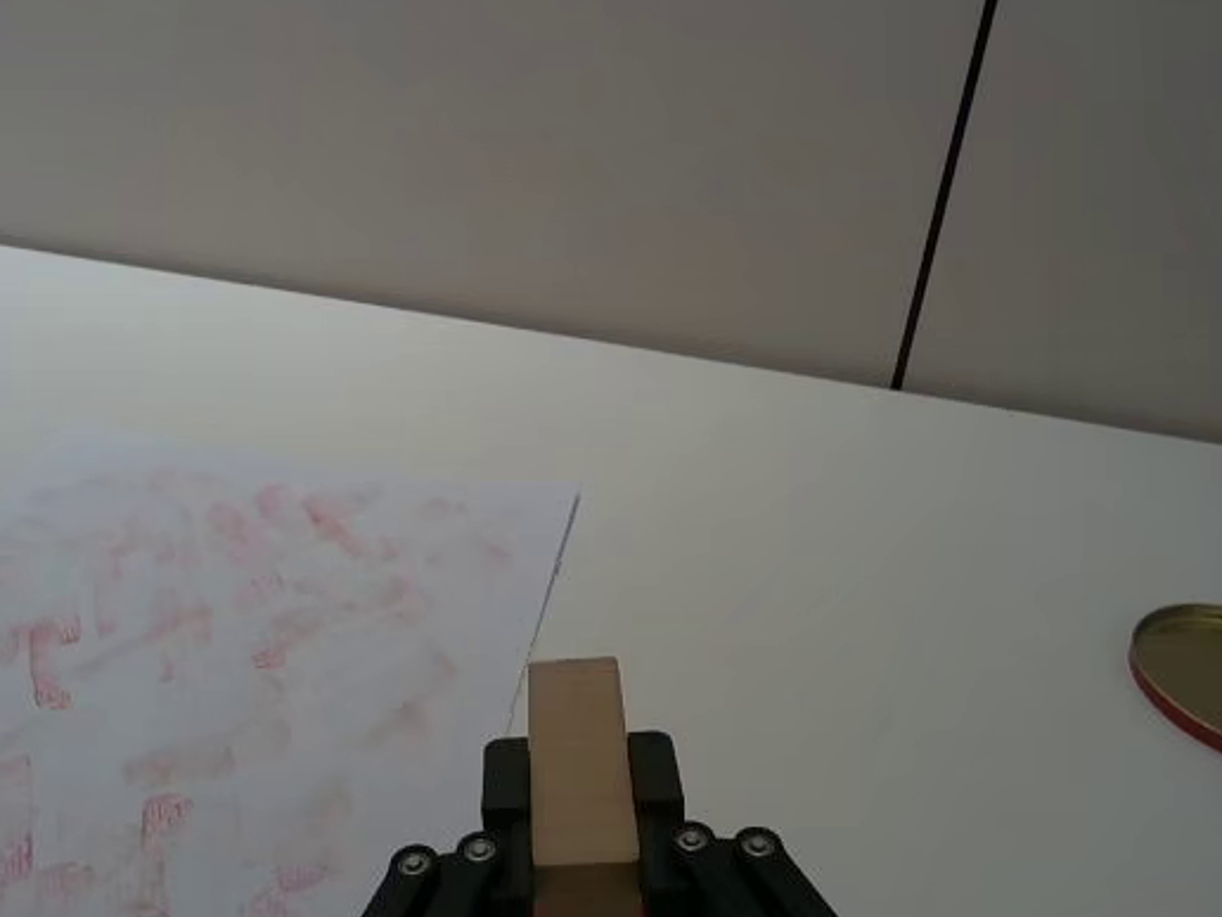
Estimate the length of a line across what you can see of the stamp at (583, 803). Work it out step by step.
Actual span ≈ 1.8 cm
Opposite edges: (529, 806), (635, 802)
Apparent span = √((635 - 529)² + (806 - 802)²) = 106 px
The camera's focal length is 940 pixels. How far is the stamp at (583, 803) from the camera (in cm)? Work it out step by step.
Distance = focal length · actual span / apparent span = 940 · 1.8 / 106 = 16.0 cm
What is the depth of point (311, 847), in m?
0.236
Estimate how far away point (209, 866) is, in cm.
23.0
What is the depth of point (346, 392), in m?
0.420
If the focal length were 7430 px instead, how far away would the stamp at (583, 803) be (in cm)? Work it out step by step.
Distance = focal length · actual span / apparent span = 7430 · 1.8 / 106 = 126.2 cm
